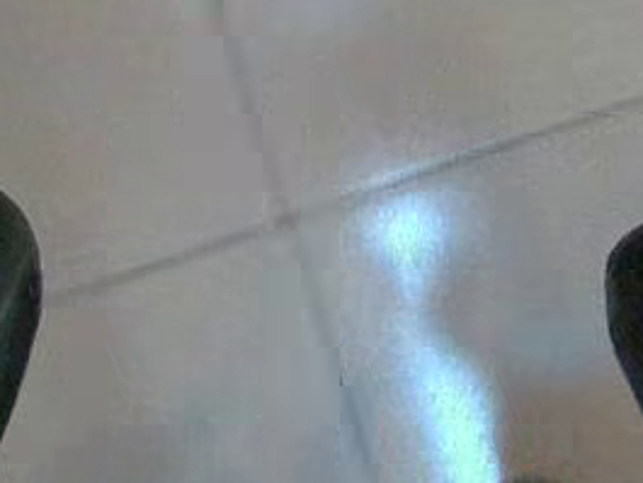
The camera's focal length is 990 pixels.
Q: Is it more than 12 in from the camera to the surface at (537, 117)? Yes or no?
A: Yes.
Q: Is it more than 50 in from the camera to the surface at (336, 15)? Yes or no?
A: No.
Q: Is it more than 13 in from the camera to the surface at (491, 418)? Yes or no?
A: Yes.
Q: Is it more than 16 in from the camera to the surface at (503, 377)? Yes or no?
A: Yes.
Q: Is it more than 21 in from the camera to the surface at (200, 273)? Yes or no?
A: Yes.
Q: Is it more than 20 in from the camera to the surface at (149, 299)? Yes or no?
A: Yes.
